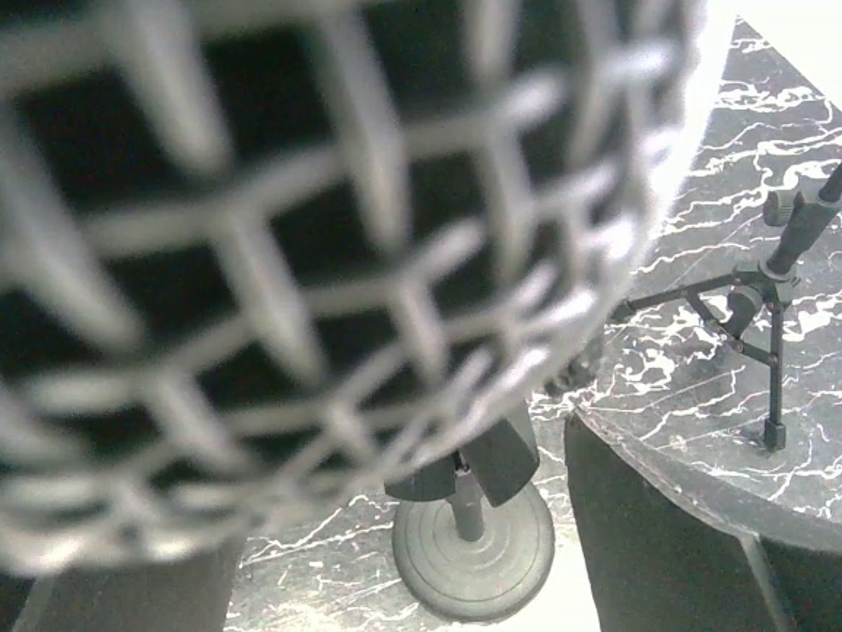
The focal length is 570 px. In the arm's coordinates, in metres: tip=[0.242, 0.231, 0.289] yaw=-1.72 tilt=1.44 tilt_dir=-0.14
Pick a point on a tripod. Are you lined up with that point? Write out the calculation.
Tripod: pixel (804, 210)
Going straight down, the gripper lands at: (439, 595)
Error right in the image: about 0.216 m
Error up in the image: about 0.175 m
Image right, in the arm's axes = (cos(yaw), sin(yaw)) = (cos(-1.72), sin(-1.72)) = (-0.149, -0.989)
Image up, in the arm's axes = (-sin(yaw), cos(yaw)) = (0.989, -0.149)
Move = error right * image right + error up * image up = 0.216 * (-0.149, -0.989) + 0.175 * (0.989, -0.149) = (0.141, -0.240) m
New position = tip + move = (0.242, 0.231) + (0.141, -0.240) = (0.383, -0.009) m
Distance to move = sqrt(0.141^2 + (-0.240)^2) = 0.278 m
Lined up (within 0.02 m)? 0.278 >= 0.02, so no
